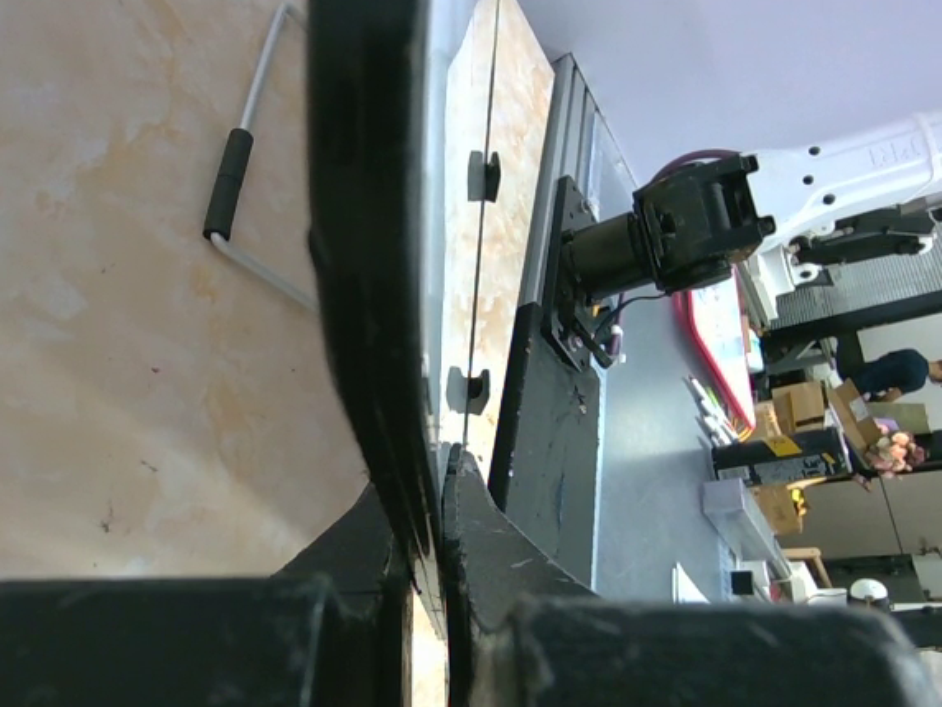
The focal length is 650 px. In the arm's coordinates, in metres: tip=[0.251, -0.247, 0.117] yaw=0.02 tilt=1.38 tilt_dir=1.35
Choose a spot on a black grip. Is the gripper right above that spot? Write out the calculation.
Black grip: at (241, 144)
Spot straight below the gripper: (174, 521)
Error right in the image ≈ 0.000 m
Error up in the image ≈ 0.157 m
Image right, in the arm's axes = (cos(yaw), sin(yaw)) = (cos(0.02), sin(0.02)) = (1.000, 0.020)
Image up, in the arm's axes = (-sin(yaw), cos(yaw)) = (-0.020, 1.000)
Move = error right × image right + error up × image up = 0.000 × (1.000, 0.020) + 0.157 × (-0.020, 1.000) = (-0.003, 0.157) m
Goal = tip + move = (0.251, -0.247) + (-0.003, 0.157) = (0.248, -0.090) m
Distance to move = √((-0.003)² + 0.157²) = 0.157 m
Lined up (within 0.02 m)? 0.157 ≥ 0.02, so no
